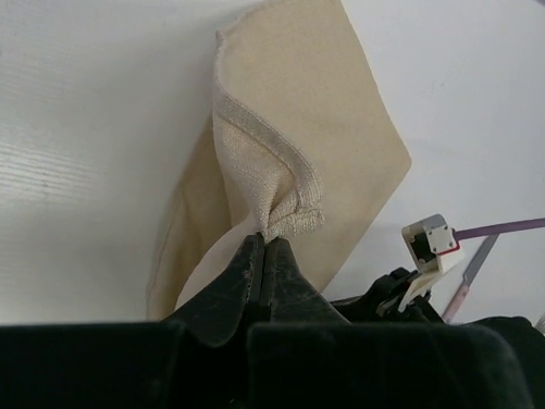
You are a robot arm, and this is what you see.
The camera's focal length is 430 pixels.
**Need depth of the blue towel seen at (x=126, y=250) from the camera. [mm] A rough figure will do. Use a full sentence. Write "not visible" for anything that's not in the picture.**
not visible

**I'd like the distance from the camera to pixel (x=182, y=155). [mm] A rough figure will do. Use a full sentence.**
From the viewpoint of this photo, pixel (x=182, y=155) is 394 mm away.

